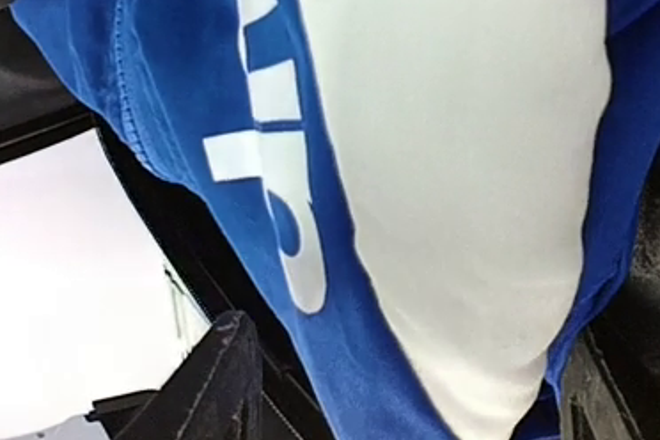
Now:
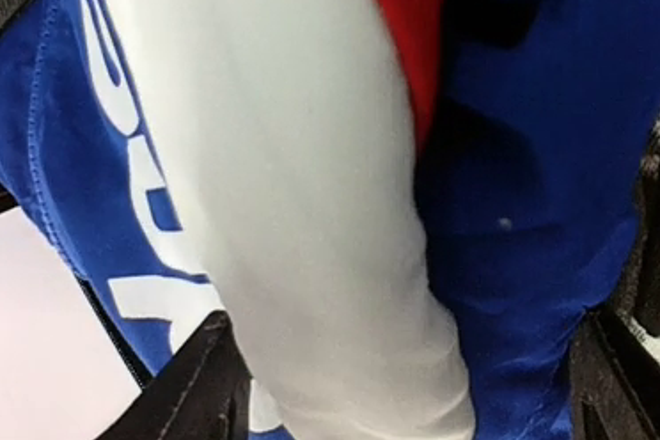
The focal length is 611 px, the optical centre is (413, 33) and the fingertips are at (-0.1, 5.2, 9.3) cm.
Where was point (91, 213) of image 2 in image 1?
[190, 66]
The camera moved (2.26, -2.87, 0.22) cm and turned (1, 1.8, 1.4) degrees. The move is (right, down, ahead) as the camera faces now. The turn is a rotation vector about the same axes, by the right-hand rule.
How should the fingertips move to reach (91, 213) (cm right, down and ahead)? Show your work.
In image 1: (190, 66)
Lens distortion: too large to triangulate
Depth ~ 12.4 cm
Right of the camera ~ -7.5 cm
Down from the camera ~ 4.2 cm
Offset = (right, down, depth) - fingertips = (-7.5, 4.2, 12.4) - (-0.1, 5.2, 9.3) = (-7.4, -1.0, 3.1) cm
Between the fingers? no
